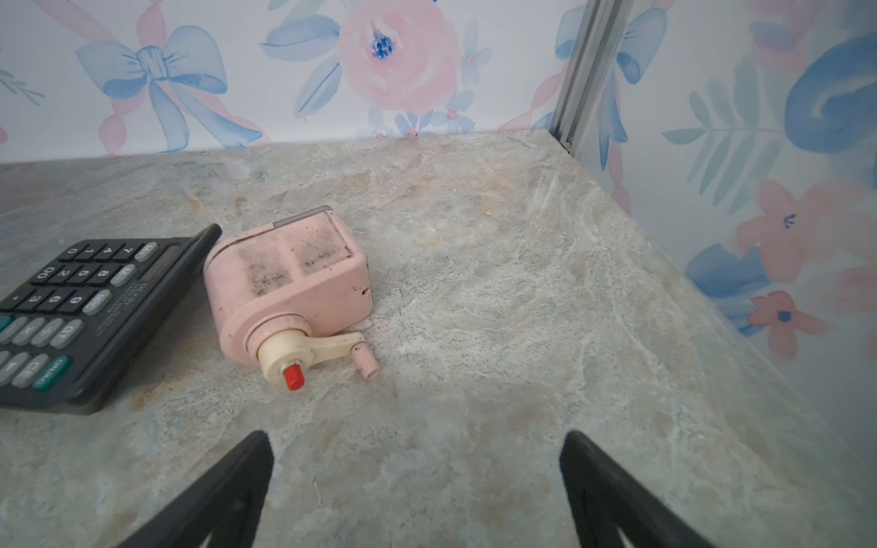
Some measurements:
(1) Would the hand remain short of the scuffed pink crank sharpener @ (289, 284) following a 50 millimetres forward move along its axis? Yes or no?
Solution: yes
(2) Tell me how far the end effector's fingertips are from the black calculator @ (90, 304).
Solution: 230 millimetres
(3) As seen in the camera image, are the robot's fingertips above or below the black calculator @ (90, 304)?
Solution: below
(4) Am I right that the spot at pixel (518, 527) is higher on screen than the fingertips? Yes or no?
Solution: no
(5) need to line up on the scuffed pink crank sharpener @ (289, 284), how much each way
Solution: 72 millimetres left / 8 millimetres up
